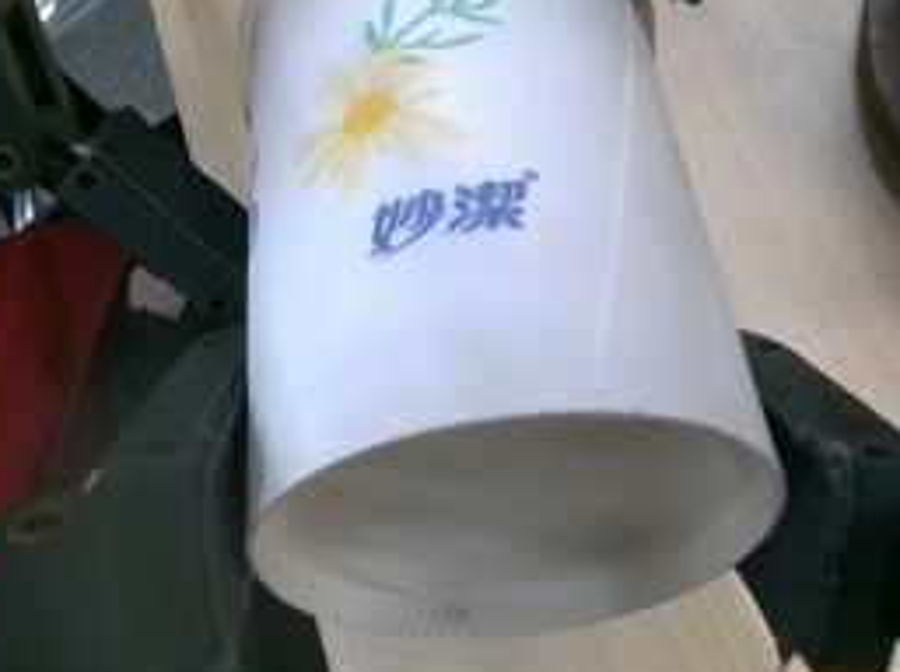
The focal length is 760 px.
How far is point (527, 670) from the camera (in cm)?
16.4
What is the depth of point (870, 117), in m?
0.15
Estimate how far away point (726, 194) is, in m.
0.16
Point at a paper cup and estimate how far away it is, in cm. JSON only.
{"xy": [513, 474], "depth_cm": 6.5}
